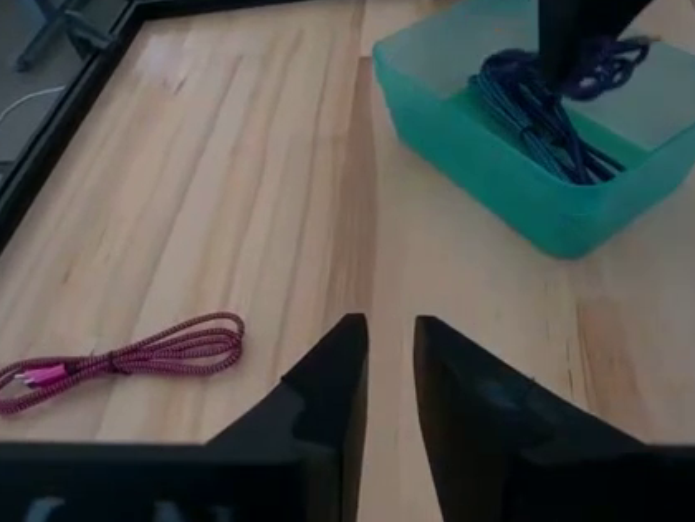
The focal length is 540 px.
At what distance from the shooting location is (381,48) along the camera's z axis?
356 mm

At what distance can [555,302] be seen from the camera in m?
0.292

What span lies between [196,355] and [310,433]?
258mm

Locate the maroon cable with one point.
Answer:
[116,365]

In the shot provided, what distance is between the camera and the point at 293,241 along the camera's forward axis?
35.0 cm

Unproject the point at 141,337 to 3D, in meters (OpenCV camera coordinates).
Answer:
(-0.124, 0.046, 0.323)

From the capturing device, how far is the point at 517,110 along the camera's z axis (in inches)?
14.54

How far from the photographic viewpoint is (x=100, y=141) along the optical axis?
45.8 cm

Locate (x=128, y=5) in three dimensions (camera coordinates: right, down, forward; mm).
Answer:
(-240, -279, 578)

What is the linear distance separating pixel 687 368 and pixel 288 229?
0.782 feet

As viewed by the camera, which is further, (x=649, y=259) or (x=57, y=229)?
(x=57, y=229)

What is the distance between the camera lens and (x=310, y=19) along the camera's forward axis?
1.735 ft

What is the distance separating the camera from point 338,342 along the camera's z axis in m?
0.090

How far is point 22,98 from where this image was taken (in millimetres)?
2331

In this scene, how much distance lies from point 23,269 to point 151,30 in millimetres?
321

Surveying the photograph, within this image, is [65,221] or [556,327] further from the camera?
[65,221]

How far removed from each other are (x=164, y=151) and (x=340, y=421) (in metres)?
0.411

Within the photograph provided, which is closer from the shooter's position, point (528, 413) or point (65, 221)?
point (528, 413)
